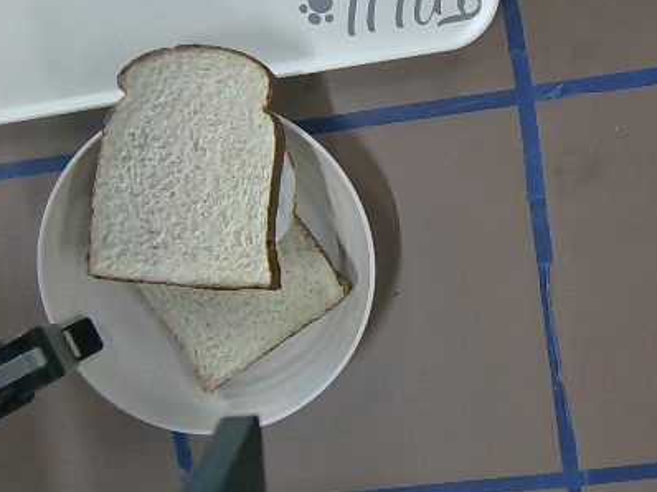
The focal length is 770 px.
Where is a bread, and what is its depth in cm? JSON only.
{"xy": [187, 180], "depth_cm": 42.8}
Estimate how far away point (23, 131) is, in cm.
48.5
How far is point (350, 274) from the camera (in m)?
0.475
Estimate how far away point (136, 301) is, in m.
0.485
